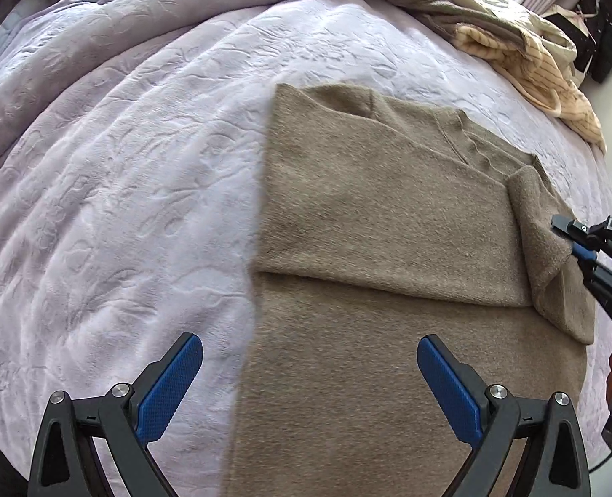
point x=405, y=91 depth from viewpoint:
23 centimetres
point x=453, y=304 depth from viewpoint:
17 centimetres
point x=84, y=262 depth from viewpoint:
14 centimetres
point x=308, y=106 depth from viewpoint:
19 centimetres
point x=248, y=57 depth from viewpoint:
21 centimetres
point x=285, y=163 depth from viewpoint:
17 centimetres
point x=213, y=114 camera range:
19 centimetres
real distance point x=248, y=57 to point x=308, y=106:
10 centimetres
